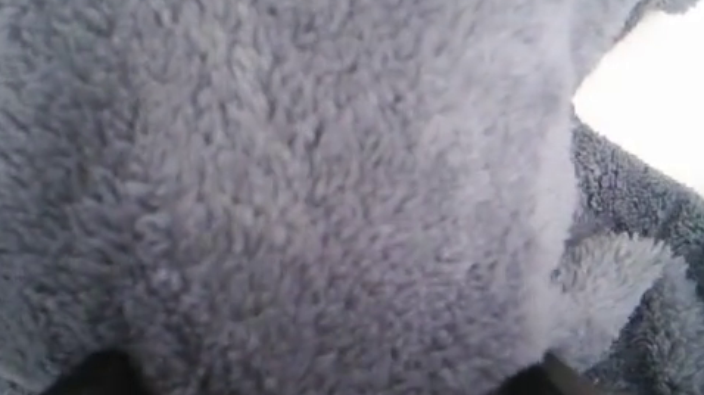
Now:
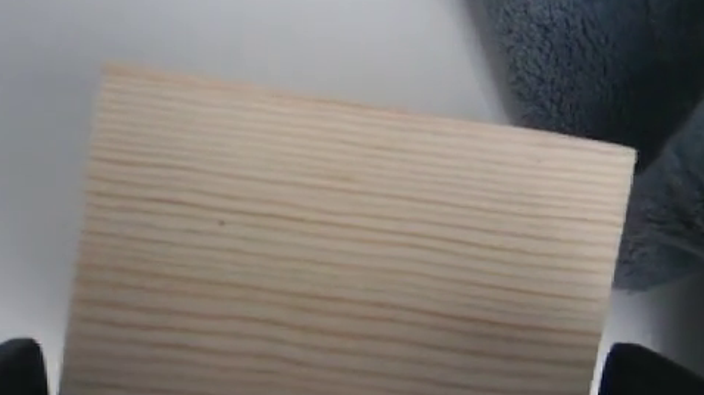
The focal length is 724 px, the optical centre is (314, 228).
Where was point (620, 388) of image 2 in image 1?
on the gripper
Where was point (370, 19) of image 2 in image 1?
out of view
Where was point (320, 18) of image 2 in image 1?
out of view
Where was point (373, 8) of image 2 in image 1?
out of view
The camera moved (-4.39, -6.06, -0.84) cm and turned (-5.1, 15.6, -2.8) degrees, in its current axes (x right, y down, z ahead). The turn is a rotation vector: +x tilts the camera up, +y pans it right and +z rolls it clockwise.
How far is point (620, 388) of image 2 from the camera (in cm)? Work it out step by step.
Same point in image 1: it moves with the camera, so can't triangulate
Depth by eye: about 11.0 cm
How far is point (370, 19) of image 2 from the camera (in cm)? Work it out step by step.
Same point in image 1: out of view, so can't triangulate
Depth by eye: about 18.1 cm
